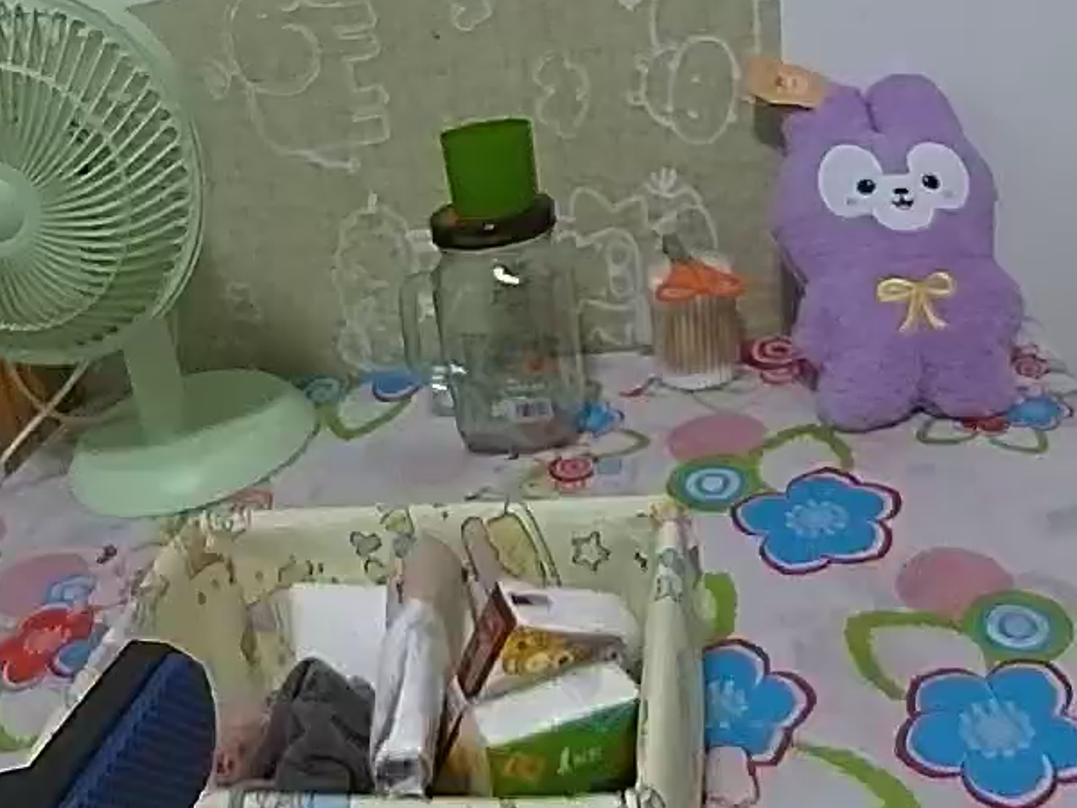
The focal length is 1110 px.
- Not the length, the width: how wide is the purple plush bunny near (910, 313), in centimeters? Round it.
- about 12 cm
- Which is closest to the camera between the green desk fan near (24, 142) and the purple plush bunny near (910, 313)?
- the green desk fan
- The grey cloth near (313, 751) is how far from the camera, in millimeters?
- about 322 mm
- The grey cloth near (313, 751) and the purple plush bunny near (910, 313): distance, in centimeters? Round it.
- about 41 cm
